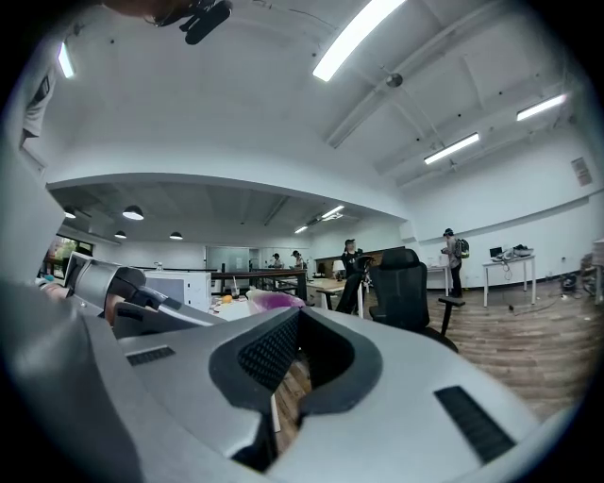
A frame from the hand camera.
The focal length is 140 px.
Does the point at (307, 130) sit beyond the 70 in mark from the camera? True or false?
True

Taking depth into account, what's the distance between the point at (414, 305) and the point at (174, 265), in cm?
653 cm

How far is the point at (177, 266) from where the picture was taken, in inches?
165 in

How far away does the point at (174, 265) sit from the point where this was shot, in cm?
415 cm

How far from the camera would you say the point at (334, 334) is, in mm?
71 mm

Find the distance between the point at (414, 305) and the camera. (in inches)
36 in

